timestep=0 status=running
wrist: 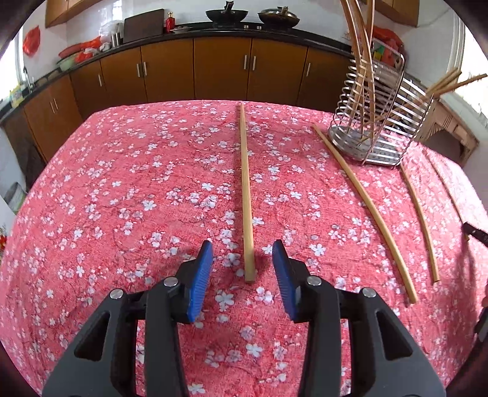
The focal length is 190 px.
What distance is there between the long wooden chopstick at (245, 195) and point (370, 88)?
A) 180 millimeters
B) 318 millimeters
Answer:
A) 180 millimeters
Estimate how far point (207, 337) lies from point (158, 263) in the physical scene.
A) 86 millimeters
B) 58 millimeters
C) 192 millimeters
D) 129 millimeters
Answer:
B) 58 millimeters
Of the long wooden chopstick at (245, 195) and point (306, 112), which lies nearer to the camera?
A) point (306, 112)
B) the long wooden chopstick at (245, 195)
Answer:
B) the long wooden chopstick at (245, 195)
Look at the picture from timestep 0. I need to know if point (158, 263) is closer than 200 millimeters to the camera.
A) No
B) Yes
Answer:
B) Yes
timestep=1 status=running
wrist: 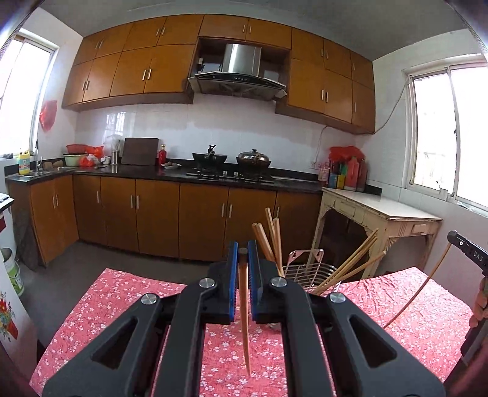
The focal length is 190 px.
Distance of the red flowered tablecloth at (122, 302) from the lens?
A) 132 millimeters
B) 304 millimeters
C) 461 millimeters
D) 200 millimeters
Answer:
B) 304 millimeters
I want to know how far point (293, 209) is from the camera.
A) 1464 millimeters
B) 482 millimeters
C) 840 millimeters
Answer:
A) 1464 millimeters
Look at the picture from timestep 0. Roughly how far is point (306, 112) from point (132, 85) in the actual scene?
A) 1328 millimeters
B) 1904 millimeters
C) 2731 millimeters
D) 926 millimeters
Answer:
A) 1328 millimeters
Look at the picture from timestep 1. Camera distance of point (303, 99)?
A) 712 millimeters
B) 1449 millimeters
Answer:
B) 1449 millimeters
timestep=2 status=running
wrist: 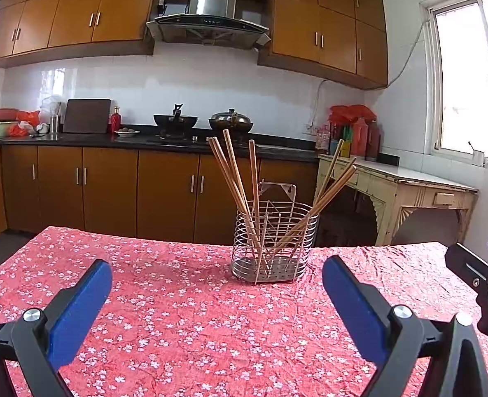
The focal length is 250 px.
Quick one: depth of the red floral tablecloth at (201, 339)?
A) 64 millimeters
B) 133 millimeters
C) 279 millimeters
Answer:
C) 279 millimeters
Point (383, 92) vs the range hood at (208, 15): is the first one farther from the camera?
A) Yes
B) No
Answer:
A) Yes
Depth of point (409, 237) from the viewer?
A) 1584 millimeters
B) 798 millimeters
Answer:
A) 1584 millimeters
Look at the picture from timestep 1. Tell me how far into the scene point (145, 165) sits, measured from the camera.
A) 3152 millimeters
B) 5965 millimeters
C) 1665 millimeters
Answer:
C) 1665 millimeters
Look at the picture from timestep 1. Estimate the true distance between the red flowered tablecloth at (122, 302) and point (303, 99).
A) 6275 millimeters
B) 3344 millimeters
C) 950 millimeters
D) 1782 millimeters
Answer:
D) 1782 millimeters
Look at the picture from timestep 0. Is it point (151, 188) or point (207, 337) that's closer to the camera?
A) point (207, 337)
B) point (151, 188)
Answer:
A) point (207, 337)
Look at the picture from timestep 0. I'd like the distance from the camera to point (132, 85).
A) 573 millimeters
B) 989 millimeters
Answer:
B) 989 millimeters
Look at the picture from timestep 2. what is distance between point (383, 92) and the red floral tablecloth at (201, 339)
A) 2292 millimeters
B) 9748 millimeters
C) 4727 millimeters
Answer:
A) 2292 millimeters
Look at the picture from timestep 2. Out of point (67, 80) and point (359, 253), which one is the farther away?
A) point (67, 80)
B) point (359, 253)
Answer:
A) point (67, 80)
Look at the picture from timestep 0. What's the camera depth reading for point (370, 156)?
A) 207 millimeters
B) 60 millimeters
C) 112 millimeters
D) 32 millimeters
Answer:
A) 207 millimeters
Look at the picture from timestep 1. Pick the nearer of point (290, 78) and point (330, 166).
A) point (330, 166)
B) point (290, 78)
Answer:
B) point (290, 78)
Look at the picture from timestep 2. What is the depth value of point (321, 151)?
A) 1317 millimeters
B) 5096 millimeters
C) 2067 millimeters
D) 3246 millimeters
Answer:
C) 2067 millimeters
